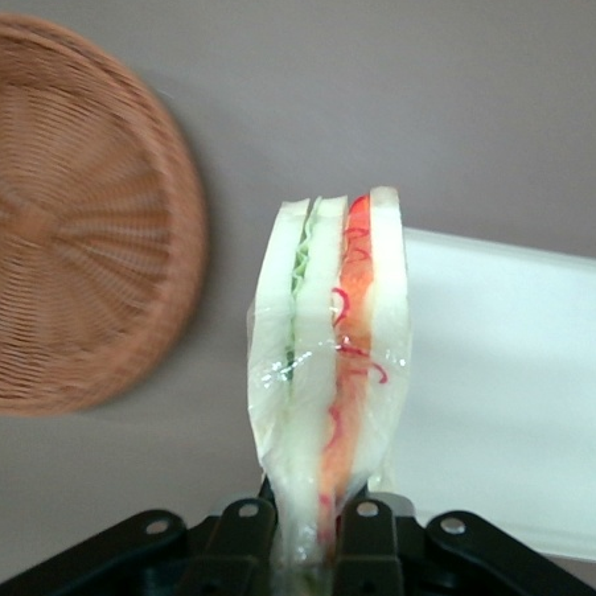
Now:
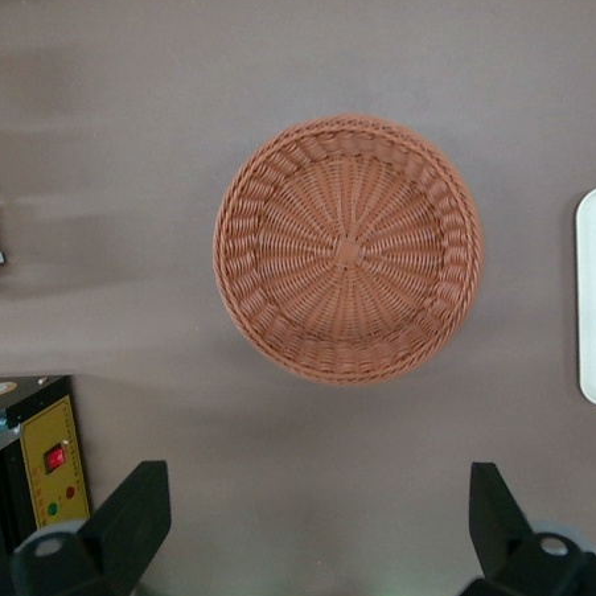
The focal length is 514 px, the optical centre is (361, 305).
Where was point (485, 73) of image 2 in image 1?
[281, 31]
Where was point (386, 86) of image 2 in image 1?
[142, 10]
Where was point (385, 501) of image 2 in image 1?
hidden
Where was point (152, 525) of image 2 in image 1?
on the gripper
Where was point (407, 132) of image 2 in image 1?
[118, 70]
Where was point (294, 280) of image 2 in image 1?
out of view
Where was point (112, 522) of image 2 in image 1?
on the gripper
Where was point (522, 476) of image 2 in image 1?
hidden
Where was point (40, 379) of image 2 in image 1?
out of view
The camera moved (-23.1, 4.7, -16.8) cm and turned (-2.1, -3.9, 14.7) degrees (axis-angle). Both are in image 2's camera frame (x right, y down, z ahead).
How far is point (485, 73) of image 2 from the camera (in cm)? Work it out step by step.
In image 1: (281, 31)
Lens distortion: small
With the camera's turn undone = (281, 31) rotated by (2.1, 3.9, -14.7) degrees = (245, 36)
Shift in x = 245 - 485 = -240 px
Pixels from centre = 245 - 361 = -116 px
Depth = (focal length * move right - pixels from centre * move ahead) / shift = (514 * (-23.1) - (-116) * (-16.8)) / (-240) = (-11873.4 - 1948.8) / (-240) = -13822.2 / (-240) = 57.6 cm
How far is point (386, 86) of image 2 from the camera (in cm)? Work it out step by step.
In image 1: (142, 10)
Lens distortion: small
With the camera's turn undone = (142, 10) rotated by (2.1, 3.9, -14.7) degrees = (110, 55)
Shift in x = 110 - 386 = -276 px
Pixels from centre = 110 - 361 = -251 px
Depth = (focal length * move right - pixels from centre * move ahead) / shift = (514 * (-23.1) - (-251) * (-16.8)) / (-276) = (-11873.4 - 4216.8) / (-276) = -16090.2 / (-276) = 58.3 cm
